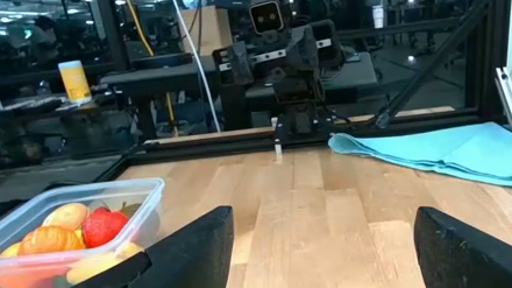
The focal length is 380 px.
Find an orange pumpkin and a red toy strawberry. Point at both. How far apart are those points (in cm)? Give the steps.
Orange pumpkin: at (49, 239), depth ≈ 36.8 cm
Red toy strawberry: at (106, 222), depth ≈ 39.7 cm
Gap across the image ≈ 4.4 cm
Depth gap = 39.7 − 36.8 = 2.9 cm
Total distance = √(gap across the image² + depth gap²) = √(4.4² + 2.9²) = 5.3 cm
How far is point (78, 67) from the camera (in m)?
1.957
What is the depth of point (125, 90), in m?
1.079
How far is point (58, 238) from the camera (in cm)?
37.0
